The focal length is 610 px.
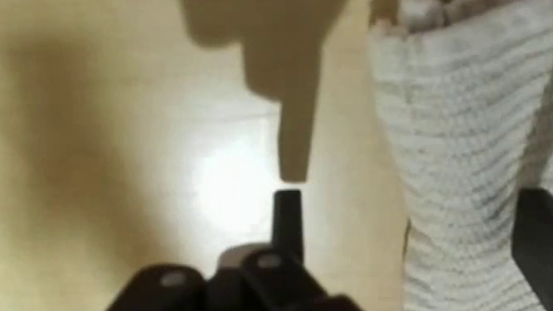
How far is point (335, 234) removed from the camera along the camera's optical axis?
0.195m

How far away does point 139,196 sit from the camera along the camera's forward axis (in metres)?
0.187

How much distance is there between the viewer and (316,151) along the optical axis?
17.7 centimetres

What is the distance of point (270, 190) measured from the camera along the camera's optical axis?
185 mm

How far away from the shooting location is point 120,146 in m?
0.176

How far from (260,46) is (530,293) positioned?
0.116 meters

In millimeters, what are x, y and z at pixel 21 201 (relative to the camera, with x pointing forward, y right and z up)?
(188, -77, -14)

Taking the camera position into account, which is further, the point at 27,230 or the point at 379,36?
the point at 27,230

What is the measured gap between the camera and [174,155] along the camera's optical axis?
0.178 metres

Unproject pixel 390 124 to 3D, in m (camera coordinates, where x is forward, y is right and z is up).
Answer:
(0.163, 0.031, 0.008)

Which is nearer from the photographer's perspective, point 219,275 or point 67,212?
point 219,275

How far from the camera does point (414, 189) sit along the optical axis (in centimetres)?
17.1

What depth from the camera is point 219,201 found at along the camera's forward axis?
0.188 meters

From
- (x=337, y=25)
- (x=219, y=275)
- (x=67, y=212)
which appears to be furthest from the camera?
(x=67, y=212)

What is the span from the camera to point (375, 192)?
0.186 meters

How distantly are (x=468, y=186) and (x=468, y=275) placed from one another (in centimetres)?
3.6

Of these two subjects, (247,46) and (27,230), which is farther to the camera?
(27,230)

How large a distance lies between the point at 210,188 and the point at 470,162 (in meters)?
0.076

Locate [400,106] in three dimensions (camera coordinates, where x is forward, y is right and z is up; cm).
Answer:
(15.7, 3.2, 1.3)

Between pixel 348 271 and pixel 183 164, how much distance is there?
0.222ft

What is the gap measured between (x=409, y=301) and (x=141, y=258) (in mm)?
89

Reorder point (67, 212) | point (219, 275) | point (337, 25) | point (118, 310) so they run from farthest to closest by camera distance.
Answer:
point (67, 212) → point (337, 25) → point (219, 275) → point (118, 310)

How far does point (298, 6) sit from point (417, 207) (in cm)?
6.7
